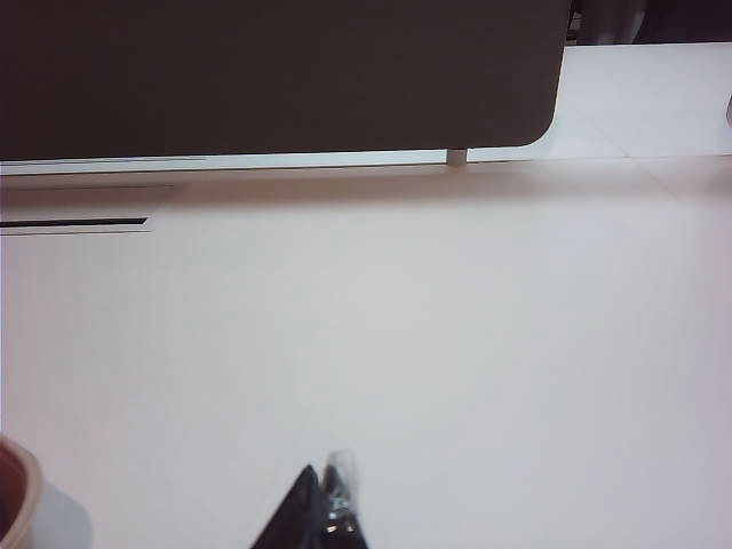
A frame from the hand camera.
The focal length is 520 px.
<question>Would the spot at (519, 97) be farther from the viewpoint than the spot at (367, 352)? (yes/no)</question>
<answer>Yes</answer>
<question>Would the spot at (673, 221) be farther from the viewpoint than the spot at (292, 471)? (yes/no)</question>
<answer>Yes</answer>
<question>Would the spot at (90, 460) be farther from the viewpoint than the spot at (689, 263)? (yes/no)</question>
<answer>No</answer>
<question>What is the depth value of the spot at (438, 474)? Use cm. Round it. Digits only.</question>
<answer>26</answer>
